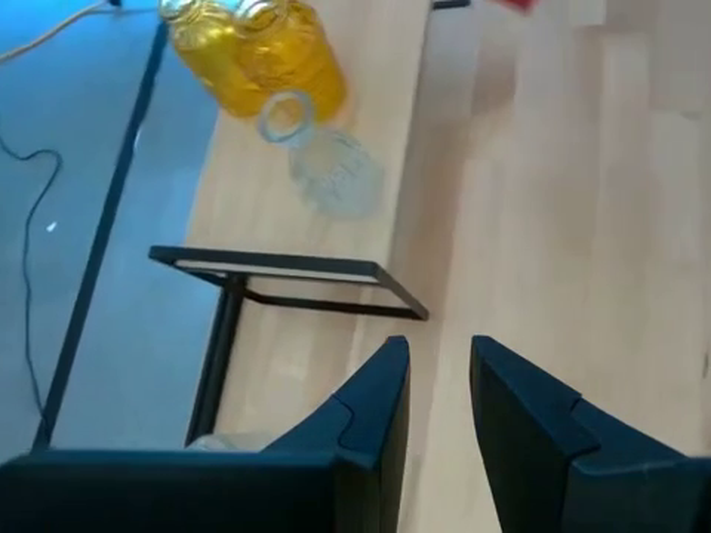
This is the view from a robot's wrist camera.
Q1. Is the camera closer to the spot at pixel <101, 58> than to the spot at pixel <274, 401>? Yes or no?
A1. no

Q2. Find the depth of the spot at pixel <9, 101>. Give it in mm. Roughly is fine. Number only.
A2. 2346

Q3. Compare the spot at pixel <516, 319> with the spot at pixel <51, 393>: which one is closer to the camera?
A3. spot at pixel <516, 319>

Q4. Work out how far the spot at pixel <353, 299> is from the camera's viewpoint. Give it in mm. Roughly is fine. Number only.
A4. 528

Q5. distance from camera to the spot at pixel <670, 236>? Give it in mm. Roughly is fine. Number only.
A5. 434

